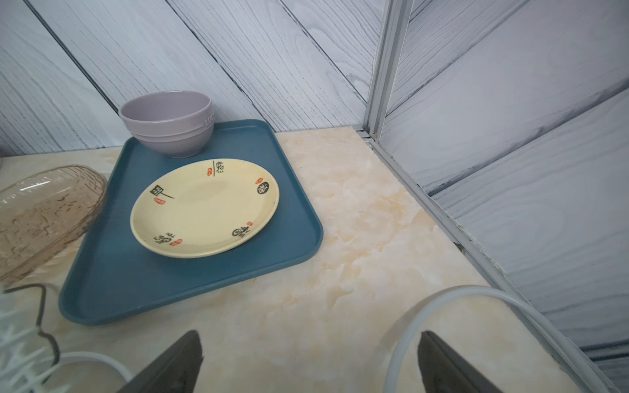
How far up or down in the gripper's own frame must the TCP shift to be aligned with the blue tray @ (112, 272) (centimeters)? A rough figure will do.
down 5 cm
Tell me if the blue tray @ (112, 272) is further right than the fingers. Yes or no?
no
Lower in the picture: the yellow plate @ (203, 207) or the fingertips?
the fingertips
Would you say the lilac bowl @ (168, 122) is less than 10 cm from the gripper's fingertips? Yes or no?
no
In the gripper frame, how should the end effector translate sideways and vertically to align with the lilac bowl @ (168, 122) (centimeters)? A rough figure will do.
left 18 cm; up 5 cm
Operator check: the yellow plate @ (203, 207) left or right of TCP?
left
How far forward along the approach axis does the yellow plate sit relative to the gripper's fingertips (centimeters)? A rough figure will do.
15 cm
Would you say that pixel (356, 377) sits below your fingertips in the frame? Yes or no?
yes
